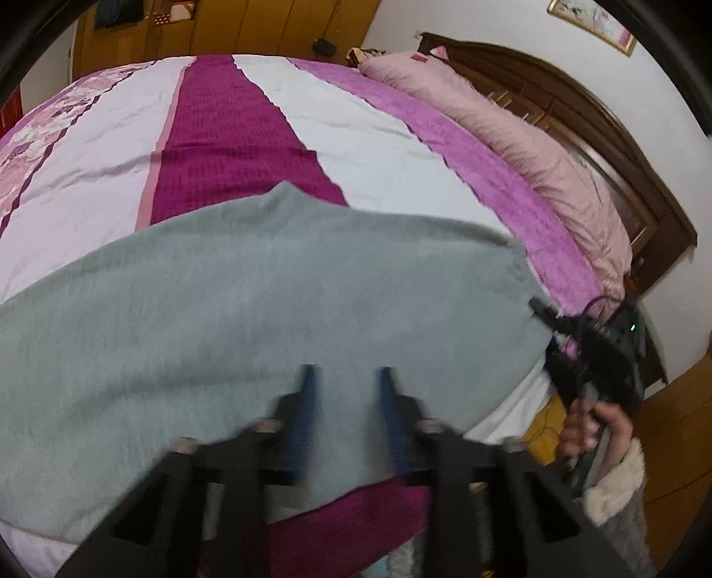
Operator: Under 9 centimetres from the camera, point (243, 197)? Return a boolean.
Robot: false
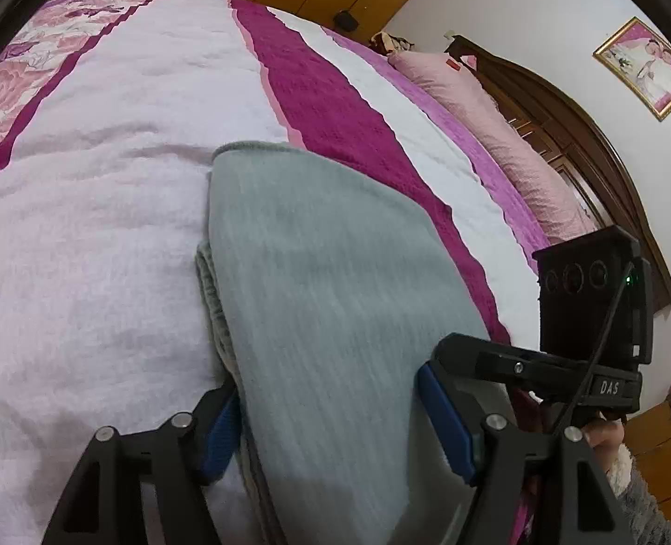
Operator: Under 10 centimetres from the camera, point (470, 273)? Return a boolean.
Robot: false
